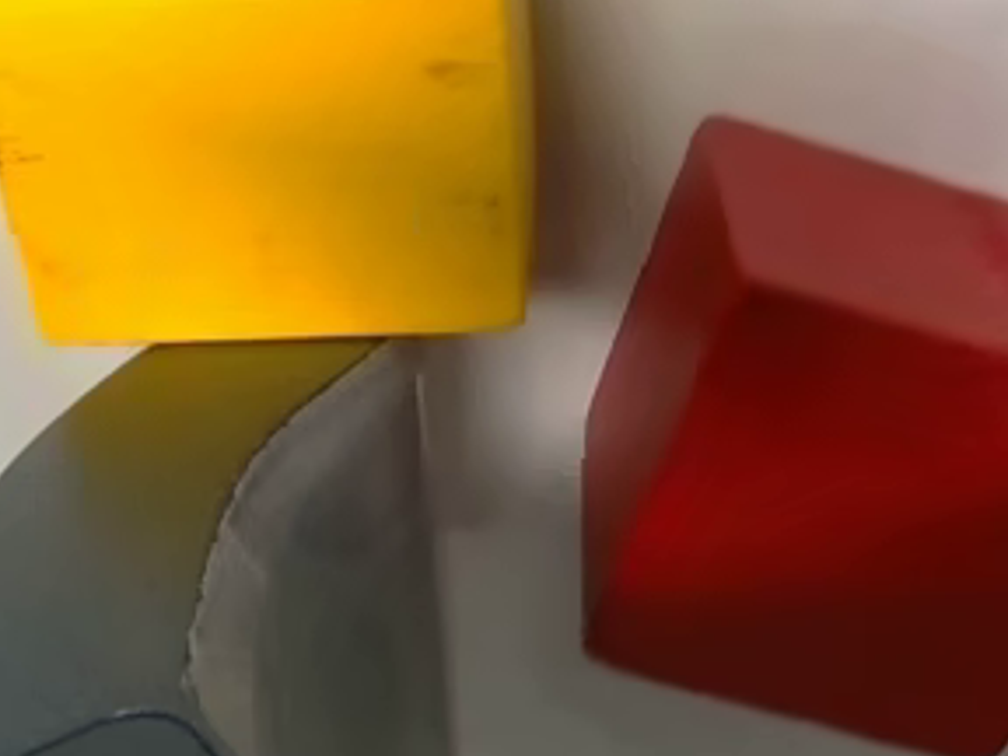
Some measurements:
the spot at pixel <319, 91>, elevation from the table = 3.8cm
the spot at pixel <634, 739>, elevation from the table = 0.0cm
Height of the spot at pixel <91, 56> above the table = 3.9cm
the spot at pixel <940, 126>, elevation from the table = 0.0cm
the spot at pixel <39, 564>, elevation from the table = 6.6cm
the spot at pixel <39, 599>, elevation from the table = 6.9cm
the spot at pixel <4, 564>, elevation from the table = 6.6cm
